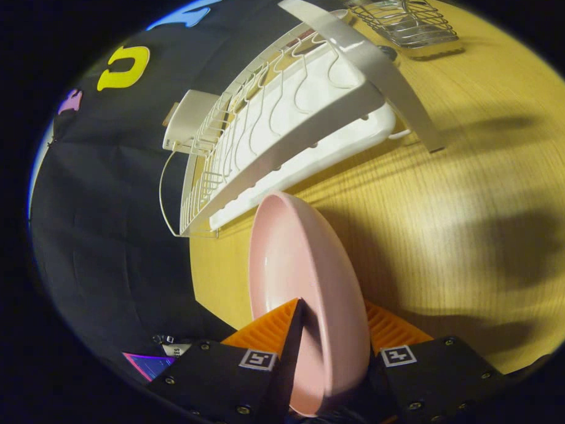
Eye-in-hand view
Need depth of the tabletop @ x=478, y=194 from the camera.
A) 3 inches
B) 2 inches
A) 3 inches
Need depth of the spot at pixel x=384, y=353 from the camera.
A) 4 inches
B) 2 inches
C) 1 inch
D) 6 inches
B) 2 inches
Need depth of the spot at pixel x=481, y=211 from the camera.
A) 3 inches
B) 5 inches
A) 3 inches
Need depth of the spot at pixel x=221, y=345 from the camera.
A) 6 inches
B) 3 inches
B) 3 inches
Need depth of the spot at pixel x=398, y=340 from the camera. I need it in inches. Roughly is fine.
3 inches
